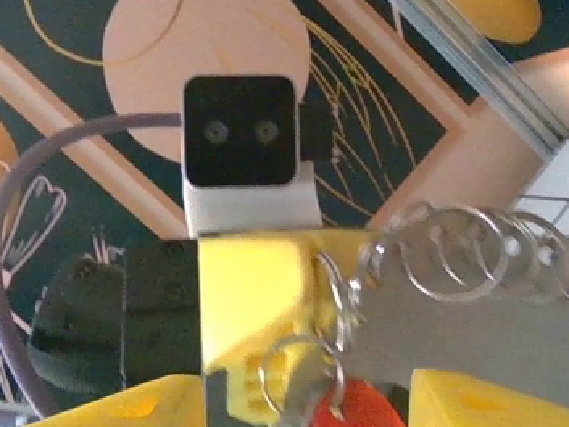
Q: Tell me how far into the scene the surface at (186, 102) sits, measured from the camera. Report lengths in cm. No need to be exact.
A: Roughly 23 centimeters from the viewpoint.
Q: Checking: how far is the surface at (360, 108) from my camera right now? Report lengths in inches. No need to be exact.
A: Looks like 32 inches.
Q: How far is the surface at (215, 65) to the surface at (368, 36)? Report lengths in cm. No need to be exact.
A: About 20 centimeters.
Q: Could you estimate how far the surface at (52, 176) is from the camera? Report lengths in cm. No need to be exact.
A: It's roughly 75 centimeters from the lens.
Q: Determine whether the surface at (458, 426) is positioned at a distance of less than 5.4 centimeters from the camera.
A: no
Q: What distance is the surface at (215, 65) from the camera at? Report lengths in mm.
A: Roughly 774 millimeters.
